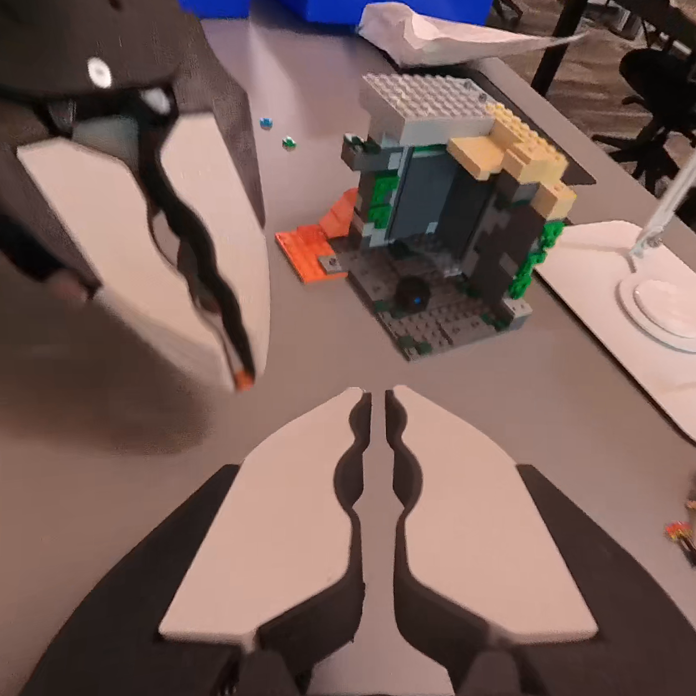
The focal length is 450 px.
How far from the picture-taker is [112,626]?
61 mm

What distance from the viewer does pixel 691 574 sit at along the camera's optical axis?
203mm

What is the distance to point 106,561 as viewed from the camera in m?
0.171

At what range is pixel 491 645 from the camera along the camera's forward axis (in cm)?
5.6

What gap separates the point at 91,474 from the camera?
19.5cm

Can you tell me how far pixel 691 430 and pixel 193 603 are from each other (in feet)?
1.045

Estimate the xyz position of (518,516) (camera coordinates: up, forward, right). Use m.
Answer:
(-0.031, 0.076, 0.032)

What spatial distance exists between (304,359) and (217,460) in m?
0.078

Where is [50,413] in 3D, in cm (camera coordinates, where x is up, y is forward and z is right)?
(-3.3, 21.1, -13.5)

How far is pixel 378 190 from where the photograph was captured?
29.4cm

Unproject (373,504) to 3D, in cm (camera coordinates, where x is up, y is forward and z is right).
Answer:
(-7.6, 20.4, 1.3)

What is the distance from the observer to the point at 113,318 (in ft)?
0.841

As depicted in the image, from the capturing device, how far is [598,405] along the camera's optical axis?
0.896ft

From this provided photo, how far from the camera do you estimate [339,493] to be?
8.9 cm
